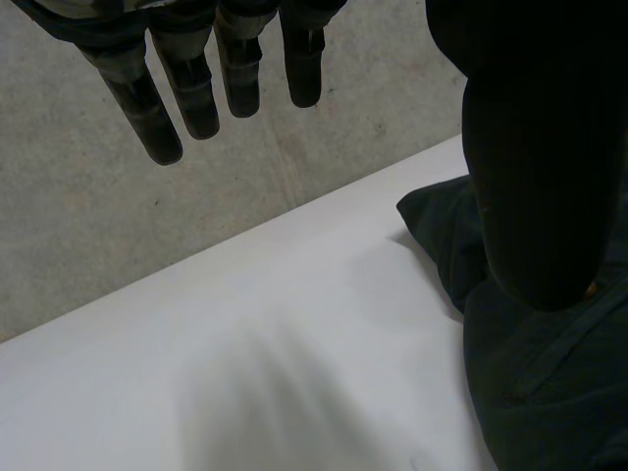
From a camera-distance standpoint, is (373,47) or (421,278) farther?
(373,47)

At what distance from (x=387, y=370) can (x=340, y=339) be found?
5.0 cm

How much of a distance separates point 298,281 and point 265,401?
160 mm

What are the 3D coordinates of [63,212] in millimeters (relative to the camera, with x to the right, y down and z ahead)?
(-363, -38, 550)

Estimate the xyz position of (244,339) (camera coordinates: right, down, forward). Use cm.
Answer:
(-6.0, 8.6, 33.0)

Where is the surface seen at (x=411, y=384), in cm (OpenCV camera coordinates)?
(5.8, 8.7, 23.0)

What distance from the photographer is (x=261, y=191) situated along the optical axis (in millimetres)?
663

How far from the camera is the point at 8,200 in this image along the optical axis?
521mm

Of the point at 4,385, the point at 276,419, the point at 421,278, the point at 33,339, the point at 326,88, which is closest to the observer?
the point at 276,419

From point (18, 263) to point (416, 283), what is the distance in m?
0.551

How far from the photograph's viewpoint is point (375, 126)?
2.383 feet

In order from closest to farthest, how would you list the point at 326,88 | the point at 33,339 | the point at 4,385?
the point at 4,385, the point at 33,339, the point at 326,88

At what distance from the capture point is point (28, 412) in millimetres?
347

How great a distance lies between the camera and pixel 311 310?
0.336 metres

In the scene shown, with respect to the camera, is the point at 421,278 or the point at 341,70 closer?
the point at 421,278

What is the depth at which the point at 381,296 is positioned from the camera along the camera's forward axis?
1.051 ft

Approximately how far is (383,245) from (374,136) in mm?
380

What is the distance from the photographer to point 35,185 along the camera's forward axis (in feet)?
1.740

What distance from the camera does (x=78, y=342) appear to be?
0.455m

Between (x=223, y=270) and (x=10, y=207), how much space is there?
0.308m

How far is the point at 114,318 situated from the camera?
1.603 feet

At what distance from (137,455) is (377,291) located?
0.210m

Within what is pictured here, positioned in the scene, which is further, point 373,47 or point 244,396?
point 373,47
